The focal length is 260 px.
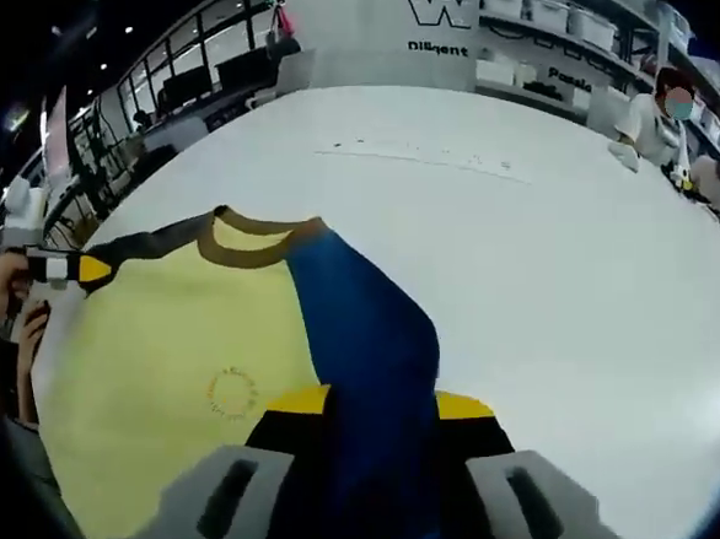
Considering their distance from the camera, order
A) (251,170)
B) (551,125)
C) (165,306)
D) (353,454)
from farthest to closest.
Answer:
(551,125) > (251,170) > (165,306) > (353,454)

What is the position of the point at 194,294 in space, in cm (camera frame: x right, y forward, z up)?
(-13.1, 17.5, -1.9)

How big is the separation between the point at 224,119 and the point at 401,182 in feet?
6.903

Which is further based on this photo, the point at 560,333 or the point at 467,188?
the point at 467,188

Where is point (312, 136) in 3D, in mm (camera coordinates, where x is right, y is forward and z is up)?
(-81, 383, 219)

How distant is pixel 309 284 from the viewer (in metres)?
0.169

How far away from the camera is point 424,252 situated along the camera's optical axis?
0.618 ft

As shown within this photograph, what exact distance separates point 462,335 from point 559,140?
0.525 meters

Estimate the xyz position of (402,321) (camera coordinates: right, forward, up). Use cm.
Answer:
(2.3, 13.6, -2.8)

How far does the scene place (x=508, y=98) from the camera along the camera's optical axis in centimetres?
149.2

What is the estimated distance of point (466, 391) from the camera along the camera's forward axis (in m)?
0.120

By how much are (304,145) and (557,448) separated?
443 millimetres

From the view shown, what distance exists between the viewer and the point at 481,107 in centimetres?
50.3

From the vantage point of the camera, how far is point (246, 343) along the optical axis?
0.145m

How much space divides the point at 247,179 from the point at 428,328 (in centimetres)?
29.4

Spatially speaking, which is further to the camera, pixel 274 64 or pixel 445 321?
pixel 274 64

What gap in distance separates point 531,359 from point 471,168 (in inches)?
9.09

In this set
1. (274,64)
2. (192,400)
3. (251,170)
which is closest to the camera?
(192,400)

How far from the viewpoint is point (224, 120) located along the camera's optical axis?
63.93 inches

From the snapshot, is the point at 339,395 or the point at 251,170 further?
the point at 251,170

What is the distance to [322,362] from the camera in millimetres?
132

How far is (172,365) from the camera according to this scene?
0.135 metres

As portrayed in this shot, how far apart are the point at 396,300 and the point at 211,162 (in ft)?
1.410
